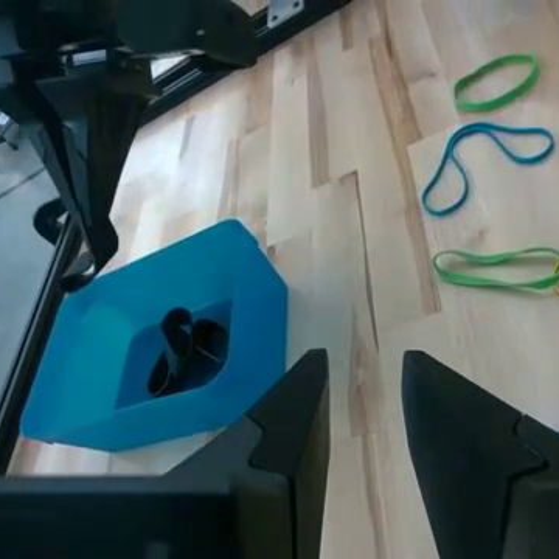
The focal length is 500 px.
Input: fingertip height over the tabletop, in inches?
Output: To bring its tips level with the tabletop, the hand must descend 6.5 in.
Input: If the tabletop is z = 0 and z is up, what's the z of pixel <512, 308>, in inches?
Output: Relative to the tabletop, the height of pixel <512, 308> is 0.0 in.
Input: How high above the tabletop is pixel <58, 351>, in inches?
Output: Pixel <58, 351> is 2.4 in above the tabletop.
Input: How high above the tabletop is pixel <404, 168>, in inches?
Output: Relative to the tabletop, the height of pixel <404, 168> is 0.0 in.
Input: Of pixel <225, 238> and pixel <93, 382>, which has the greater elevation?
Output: Of pixel <225, 238> and pixel <93, 382>, pixel <225, 238> is higher.
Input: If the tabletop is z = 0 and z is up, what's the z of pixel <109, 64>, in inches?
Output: Measured up from the tabletop, pixel <109, 64> is at 7.6 in.
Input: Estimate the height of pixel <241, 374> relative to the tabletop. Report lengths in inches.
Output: Relative to the tabletop, the height of pixel <241, 374> is 2.1 in.
